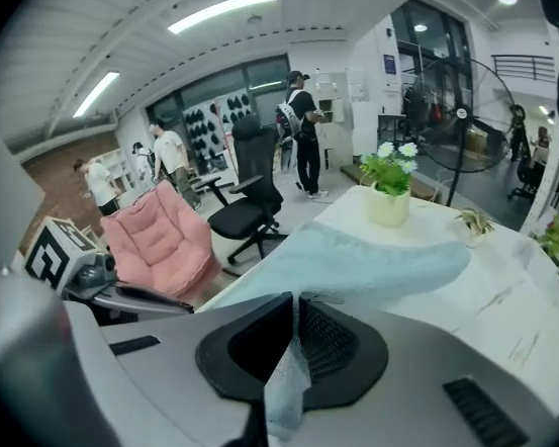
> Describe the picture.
A gripper's view of a light cloth on a white table, with potted flowers, a pink chair, a black office chair, a large fan and several people in an indoor workspace.
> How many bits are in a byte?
Eight bits
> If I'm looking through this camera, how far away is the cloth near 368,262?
0.234 m
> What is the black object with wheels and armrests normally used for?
It is normally used for sitting at a desk.
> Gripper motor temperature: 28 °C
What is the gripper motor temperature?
The gripper motor temperature is 28 °C.
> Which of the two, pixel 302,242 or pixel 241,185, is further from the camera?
Pixel 241,185
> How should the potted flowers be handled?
Grip the pot gently, keep it upright.
